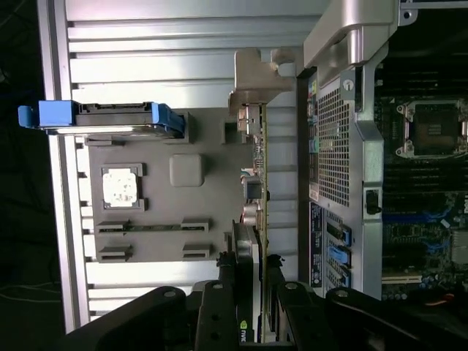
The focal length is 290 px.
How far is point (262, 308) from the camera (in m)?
0.135
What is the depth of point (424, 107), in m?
0.371
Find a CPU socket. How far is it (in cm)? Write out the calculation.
Position in the image: (436, 126)
Edge pixels: (431, 100), (431, 158)
Apparent span = 158 - 100 = 58 px
True span ≈ 7.5 cm
Distance from the camera = focal length * true span / apparent span = 290 * 7.5 / 58 = 37.5 cm
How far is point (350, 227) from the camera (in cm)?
25.4
